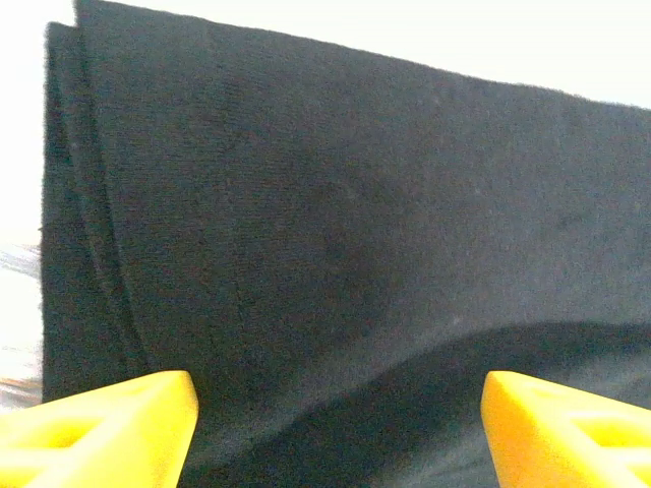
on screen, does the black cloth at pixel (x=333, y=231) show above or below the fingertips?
above
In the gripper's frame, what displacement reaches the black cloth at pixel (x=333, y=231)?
0.1 cm to the left / 2.9 cm up / 2.9 cm forward
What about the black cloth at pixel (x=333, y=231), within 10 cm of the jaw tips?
yep
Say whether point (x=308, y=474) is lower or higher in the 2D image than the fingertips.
lower
